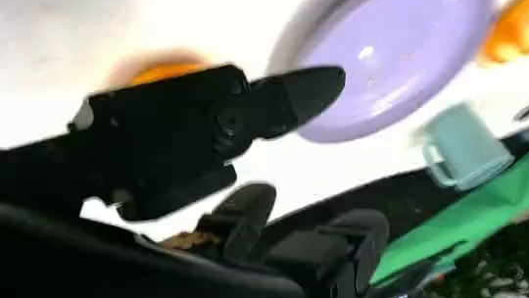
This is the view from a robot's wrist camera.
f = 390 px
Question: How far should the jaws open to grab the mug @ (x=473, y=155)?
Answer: around 9.4 centimetres

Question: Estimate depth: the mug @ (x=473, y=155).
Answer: around 49.9 centimetres

